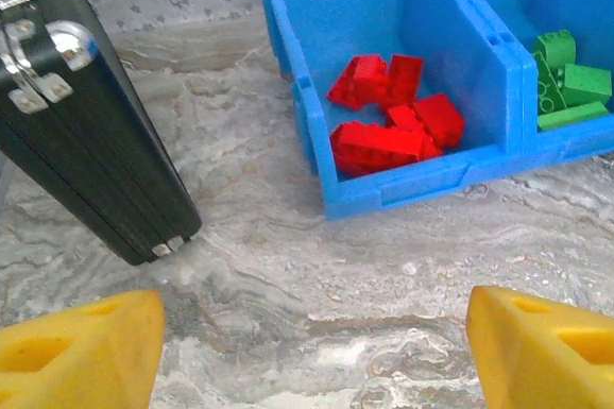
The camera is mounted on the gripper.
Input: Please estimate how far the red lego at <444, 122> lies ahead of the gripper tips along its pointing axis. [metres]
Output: 0.264 metres
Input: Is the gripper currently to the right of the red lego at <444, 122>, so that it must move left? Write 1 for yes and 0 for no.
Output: 0
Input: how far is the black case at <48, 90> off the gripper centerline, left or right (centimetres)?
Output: left 11.8 centimetres
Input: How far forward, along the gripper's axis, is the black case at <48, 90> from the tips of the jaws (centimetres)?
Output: 10.8 centimetres
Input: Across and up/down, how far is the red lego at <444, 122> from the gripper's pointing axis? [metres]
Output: right 0.113 metres; down 0.056 metres
